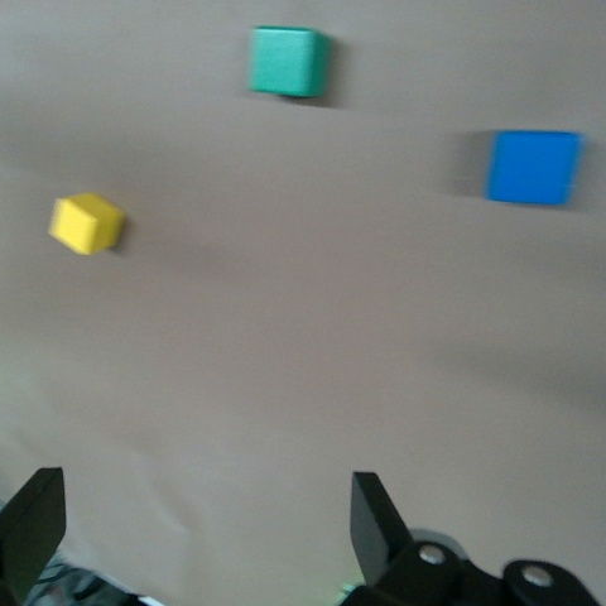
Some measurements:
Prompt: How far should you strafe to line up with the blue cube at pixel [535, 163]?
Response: 21.8 cm right

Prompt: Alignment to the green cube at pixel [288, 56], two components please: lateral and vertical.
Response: 4.7 cm right and 23.0 cm up

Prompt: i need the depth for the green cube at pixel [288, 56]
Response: Around 38.6 cm

